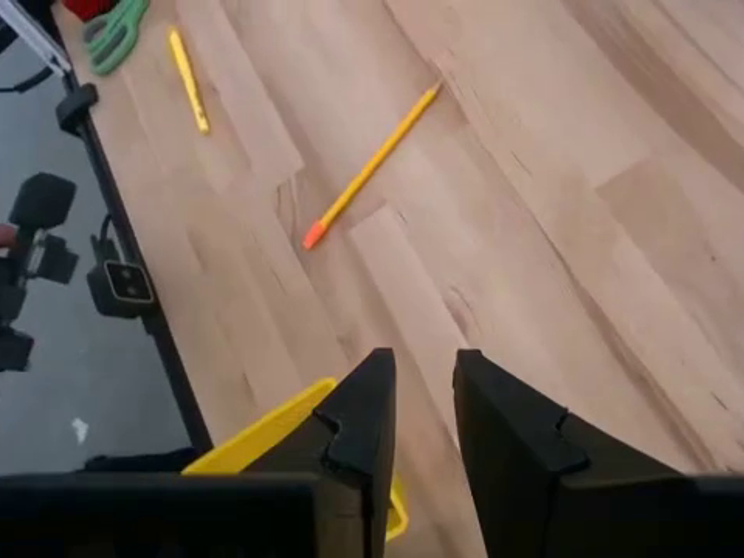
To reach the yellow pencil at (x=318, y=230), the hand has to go left.
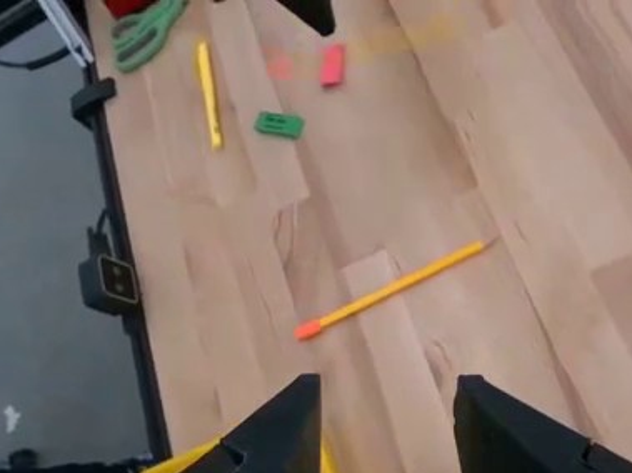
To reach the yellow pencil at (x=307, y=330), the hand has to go left.
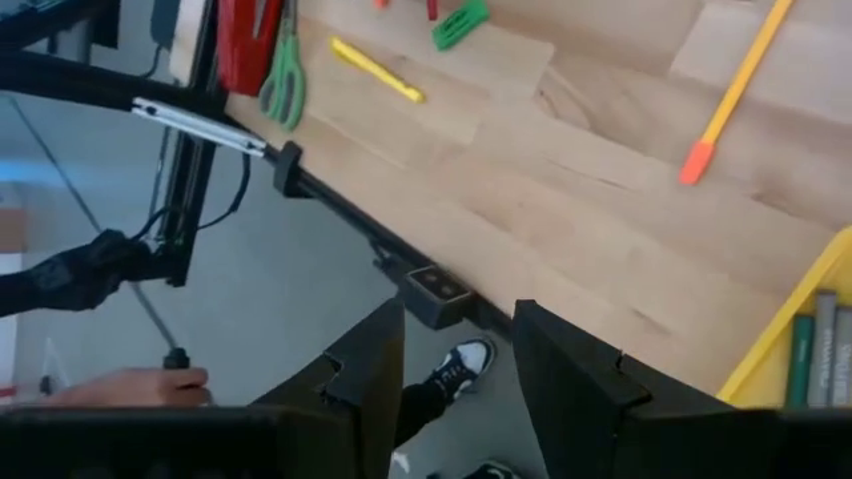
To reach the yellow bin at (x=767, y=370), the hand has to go right.
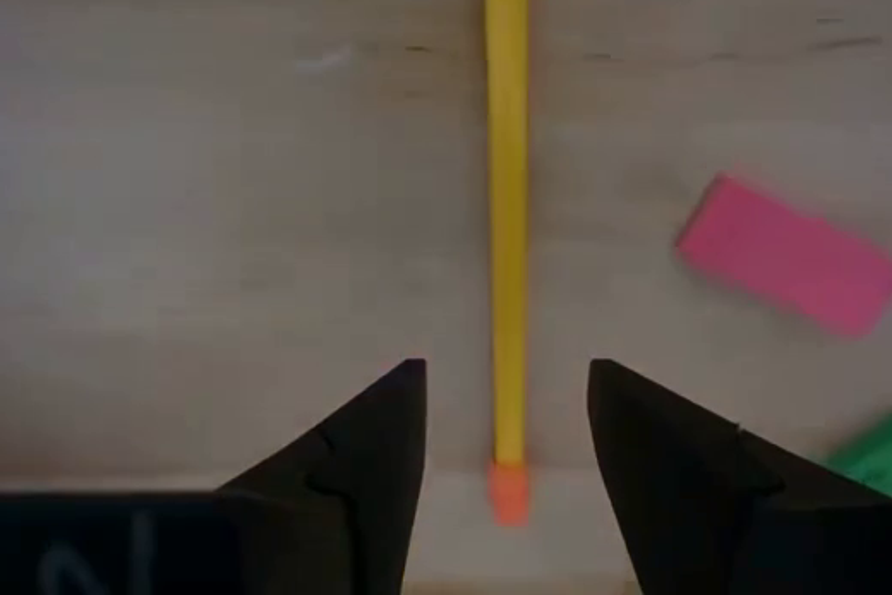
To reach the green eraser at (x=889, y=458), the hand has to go right.
